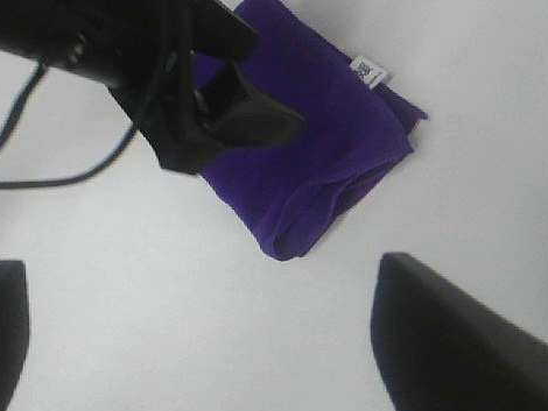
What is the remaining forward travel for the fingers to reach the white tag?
Approximately 290 millimeters
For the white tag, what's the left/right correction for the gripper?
Right: 122 millimeters
